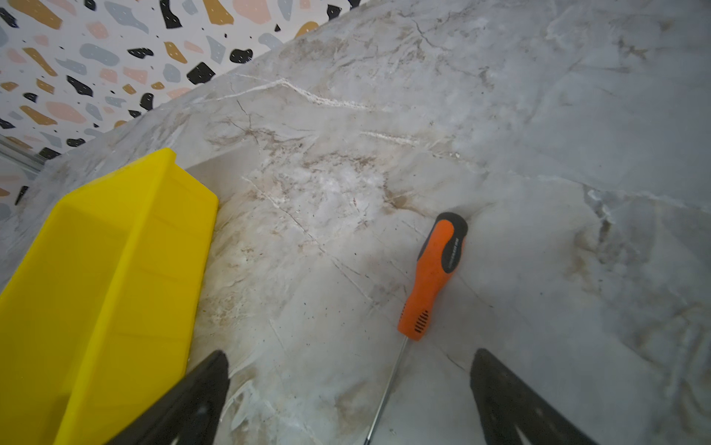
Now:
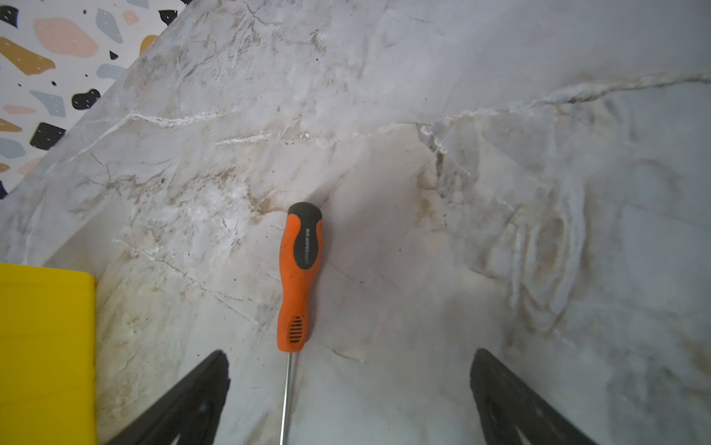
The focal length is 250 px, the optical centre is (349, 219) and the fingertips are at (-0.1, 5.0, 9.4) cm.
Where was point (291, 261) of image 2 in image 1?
[437, 260]
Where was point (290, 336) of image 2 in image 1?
[416, 325]
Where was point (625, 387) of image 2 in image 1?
out of view
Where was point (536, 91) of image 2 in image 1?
out of view
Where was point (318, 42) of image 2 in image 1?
[487, 78]
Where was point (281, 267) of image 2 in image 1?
[421, 262]
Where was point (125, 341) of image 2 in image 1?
[236, 264]
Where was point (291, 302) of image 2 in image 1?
[424, 296]
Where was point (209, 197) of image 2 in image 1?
[344, 175]
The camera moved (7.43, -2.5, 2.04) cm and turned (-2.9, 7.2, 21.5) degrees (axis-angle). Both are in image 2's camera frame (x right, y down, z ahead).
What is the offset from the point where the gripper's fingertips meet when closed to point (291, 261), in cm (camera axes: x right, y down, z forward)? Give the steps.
Match in image 1: (437, 260)
Lens distortion: small
Without the rotation = (437, 260) rotated by (2.9, -7.2, -21.5) degrees = (410, 218)
Shift in x = 410 - 291 = 119 px
Pixels from centre = 410 - 349 = 61 px
Depth = (focal length * move right - pixels from centre * move ahead) / shift = (250 * 7.43 - 61 * 2.04) / 119 = (1857.5 - 124.44) / 119 = 1733.06 / 119 = 14.6 cm
Right of the camera ~ -3.4 cm
Down from the camera ~ 2.3 cm
From the fingertips = (right, down, depth) - fingertips = (-3.4, 2.3, 14.6) - (-0.1, 5.0, 9.4) = (-3.3, -2.7, 5.2) cm
Between the fingers? no
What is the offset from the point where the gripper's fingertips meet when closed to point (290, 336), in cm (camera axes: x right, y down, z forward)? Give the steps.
Match in image 1: (416, 325)
Lens distortion: small
Without the rotation = (416, 325) rotated by (2.9, -7.2, -21.5) degrees = (413, 283)
Shift in x = 413 - 290 = 123 px
Pixels from centre = 413 - 349 = 64 px
Depth = (focal length * move right - pixels from centre * move ahead) / shift = (250 * 7.43 - 64 * 2.04) / 123 = (1857.5 - 130.56) / 123 = 1726.94 / 123 = 14.0 cm
Right of the camera ~ -3.3 cm
Down from the camera ~ 6.2 cm
From the fingertips = (right, down, depth) - fingertips = (-3.3, 6.2, 14.0) - (-0.1, 5.0, 9.4) = (-3.2, 1.2, 4.6) cm
Between the fingers? no
